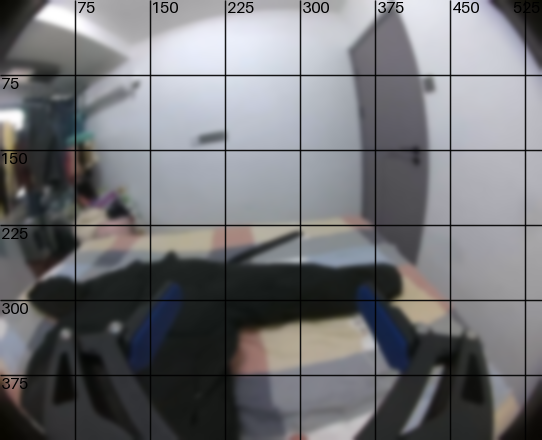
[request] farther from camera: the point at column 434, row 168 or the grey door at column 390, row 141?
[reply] It's the grey door at column 390, row 141.
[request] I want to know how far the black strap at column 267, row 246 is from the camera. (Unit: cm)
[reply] Depth: 78 cm.
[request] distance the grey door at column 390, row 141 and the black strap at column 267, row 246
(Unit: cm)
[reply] 121 cm or so.
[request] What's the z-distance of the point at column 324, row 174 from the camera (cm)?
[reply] Roughly 185 cm from the viewpoint.
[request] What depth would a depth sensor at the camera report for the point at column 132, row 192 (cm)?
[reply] 185 cm.
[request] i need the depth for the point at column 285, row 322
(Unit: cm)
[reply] 42 cm.
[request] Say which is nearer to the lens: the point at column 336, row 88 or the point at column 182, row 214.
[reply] The point at column 336, row 88, by the look of it.
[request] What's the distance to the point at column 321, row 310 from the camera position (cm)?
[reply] About 42 cm.
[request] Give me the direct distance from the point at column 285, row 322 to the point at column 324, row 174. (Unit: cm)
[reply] 164 cm
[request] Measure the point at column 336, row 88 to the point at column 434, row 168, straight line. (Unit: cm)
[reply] roughly 124 cm
